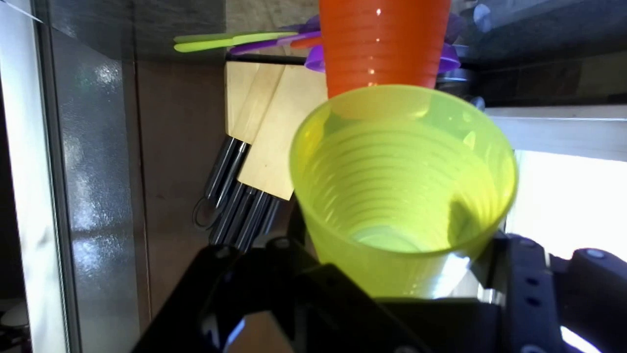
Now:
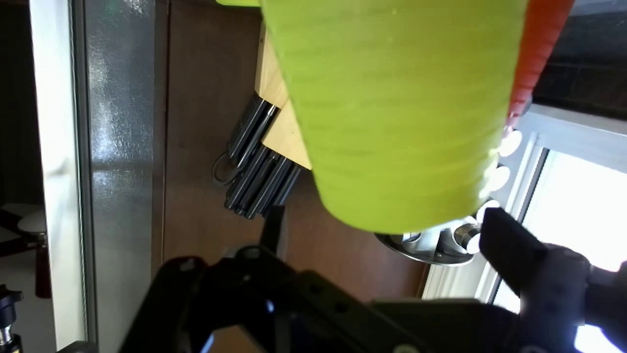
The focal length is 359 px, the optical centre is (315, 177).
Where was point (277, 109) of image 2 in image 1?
[248, 145]
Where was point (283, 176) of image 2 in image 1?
[264, 210]
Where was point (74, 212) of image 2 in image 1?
[56, 282]
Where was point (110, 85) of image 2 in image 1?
[85, 148]
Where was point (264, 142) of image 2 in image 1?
[239, 179]
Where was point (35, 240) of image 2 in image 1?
[20, 334]
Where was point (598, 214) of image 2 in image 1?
[571, 202]
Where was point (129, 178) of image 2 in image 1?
[110, 238]
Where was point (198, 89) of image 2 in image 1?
[171, 140]
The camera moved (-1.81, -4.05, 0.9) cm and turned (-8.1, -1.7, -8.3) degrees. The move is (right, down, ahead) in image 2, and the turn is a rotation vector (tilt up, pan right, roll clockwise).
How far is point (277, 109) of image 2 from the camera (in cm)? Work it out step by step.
In image 1: (248, 145)
Lens distortion: small
Without the rotation = (248, 145) rotated by (8.1, 1.7, 8.3) degrees = (267, 84)
Shift in y = 84 - 109 = -25 px
Pixels from centre = 84 - 177 = -93 px
Depth = (focal length · move down - pixels from centre · move ahead) / shift = (359 · (-4.05) - (-93) · 0.9) / (-25) = (-1453.95 - (-83.7)) / (-25) = -1370.25 / (-25) = 54.8 cm
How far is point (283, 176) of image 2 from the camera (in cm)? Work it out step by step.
In image 1: (264, 210)
Lens distortion: small
Without the rotation = (264, 210) rotated by (8.1, 1.7, 8.3) degrees = (274, 152)
Shift in y = 152 - 176 = -24 px
Pixels from centre = 152 - 177 = -25 px
Depth = (focal length · move down - pixels from centre · move ahead) / shift = (359 · (-4.05) - (-25) · 0.9) / (-24) = (-1453.95 - (-22.5)) / (-24) = -1431.45 / (-24) = 59.6 cm
